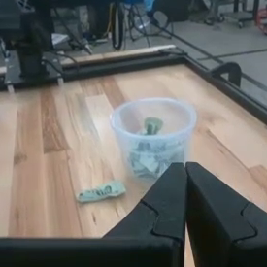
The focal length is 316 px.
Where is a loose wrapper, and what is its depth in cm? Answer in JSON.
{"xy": [100, 192], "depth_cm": 39.4}
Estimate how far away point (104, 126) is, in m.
0.544
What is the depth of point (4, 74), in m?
0.739
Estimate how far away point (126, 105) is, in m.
0.416
